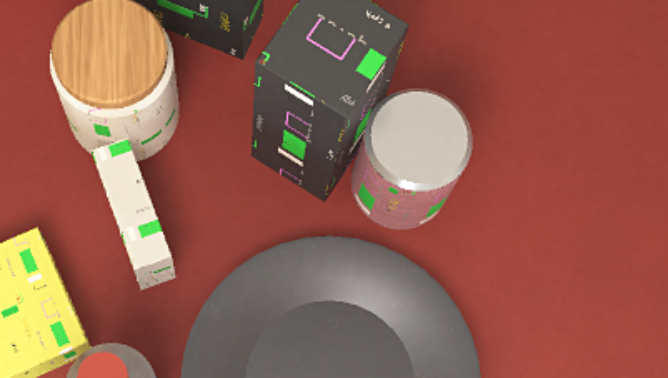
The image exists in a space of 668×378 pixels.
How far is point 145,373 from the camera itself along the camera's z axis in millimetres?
781

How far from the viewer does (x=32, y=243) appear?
0.886 m

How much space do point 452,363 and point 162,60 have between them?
30.1 cm

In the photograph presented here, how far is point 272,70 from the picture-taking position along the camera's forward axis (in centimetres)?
77.9

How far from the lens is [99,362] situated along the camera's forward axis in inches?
29.14

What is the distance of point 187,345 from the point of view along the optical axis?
899mm

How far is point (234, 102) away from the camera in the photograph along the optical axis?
97.2 centimetres

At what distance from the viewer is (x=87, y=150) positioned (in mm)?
945

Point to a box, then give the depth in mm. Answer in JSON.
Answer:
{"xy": [134, 213], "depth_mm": 870}

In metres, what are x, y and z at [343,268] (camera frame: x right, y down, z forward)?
(0.007, 0.059, 0.929)

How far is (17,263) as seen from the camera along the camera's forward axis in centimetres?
88.1

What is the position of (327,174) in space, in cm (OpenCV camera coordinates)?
(-0.5, -1.1, 89.0)
